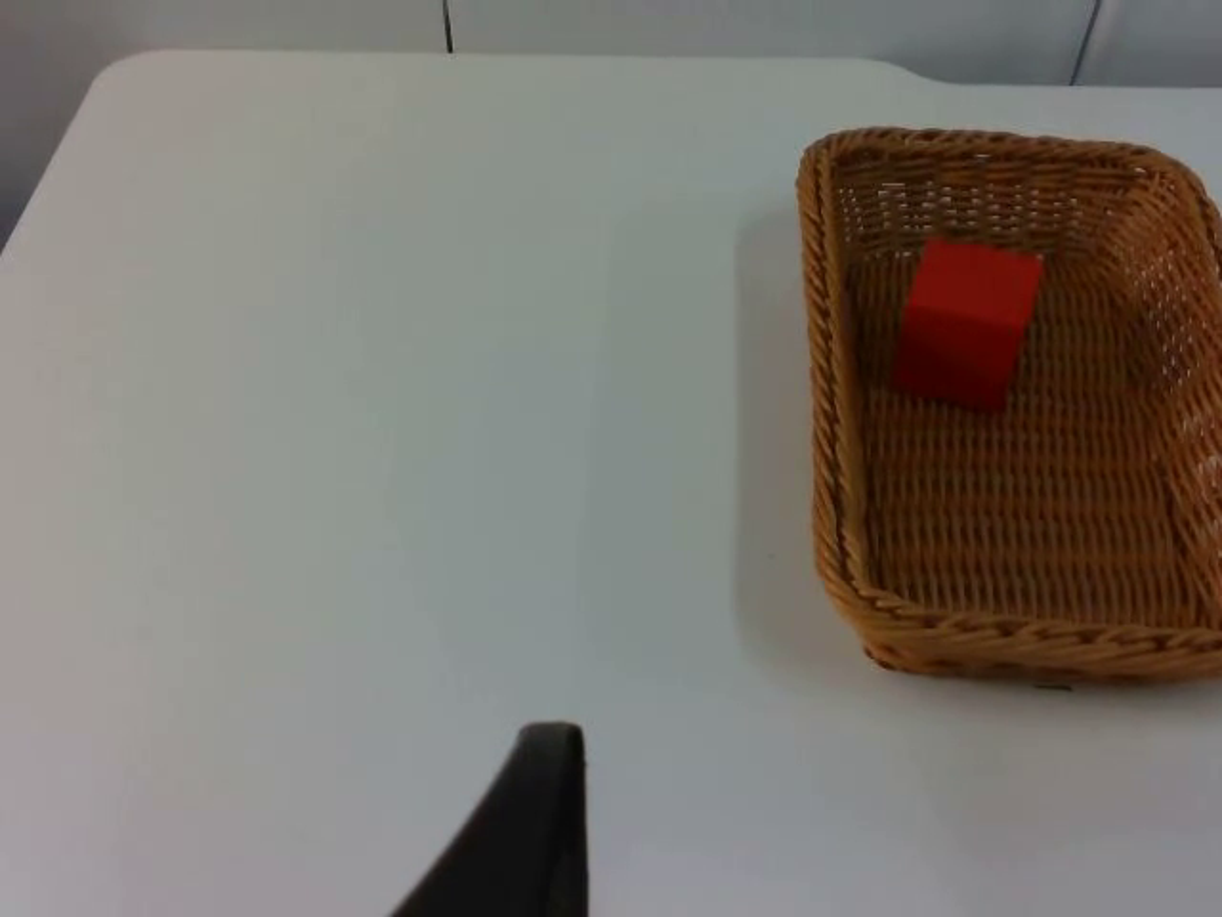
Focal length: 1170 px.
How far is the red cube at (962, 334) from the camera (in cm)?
50.5
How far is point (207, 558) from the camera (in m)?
0.479
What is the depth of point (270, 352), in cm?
55.7
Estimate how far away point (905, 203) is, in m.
0.583
